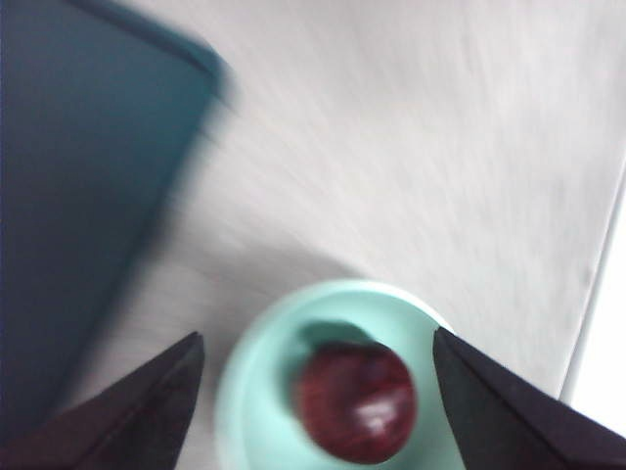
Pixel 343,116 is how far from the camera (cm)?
The camera is 29.1 centimeters from pixel 343,116.

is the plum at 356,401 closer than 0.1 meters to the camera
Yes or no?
No.

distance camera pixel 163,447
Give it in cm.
Looks like 9.8 centimeters.

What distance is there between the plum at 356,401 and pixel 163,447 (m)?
Roughly 0.121 meters.

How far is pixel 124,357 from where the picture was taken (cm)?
Approximately 24.8 centimeters.

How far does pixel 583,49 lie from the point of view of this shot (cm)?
It's roughly 32.3 centimeters from the lens.

